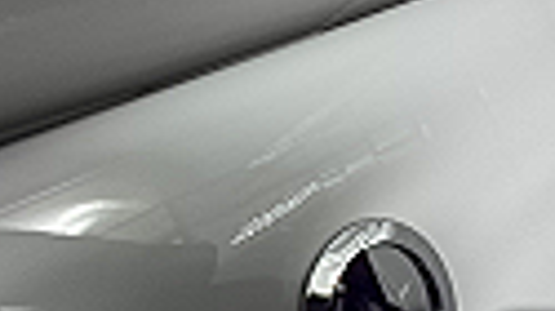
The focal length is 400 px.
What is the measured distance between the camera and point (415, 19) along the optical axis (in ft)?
0.56

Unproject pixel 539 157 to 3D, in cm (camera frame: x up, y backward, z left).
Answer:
(-0.1, -19.3, -12.9)

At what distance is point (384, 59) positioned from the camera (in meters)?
0.16

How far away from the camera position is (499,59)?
19.0 centimetres

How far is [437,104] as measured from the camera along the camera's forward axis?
0.17 m

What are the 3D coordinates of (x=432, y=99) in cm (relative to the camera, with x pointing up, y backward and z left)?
(2.3, -16.7, -6.6)

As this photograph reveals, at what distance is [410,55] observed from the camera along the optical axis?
0.541ft

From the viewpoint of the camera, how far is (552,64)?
20.9 cm

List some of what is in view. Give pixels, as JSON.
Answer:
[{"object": "chrome-ringed flush button", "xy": [379, 282]}]

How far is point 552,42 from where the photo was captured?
0.21 m

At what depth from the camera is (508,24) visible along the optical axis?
19.9 centimetres
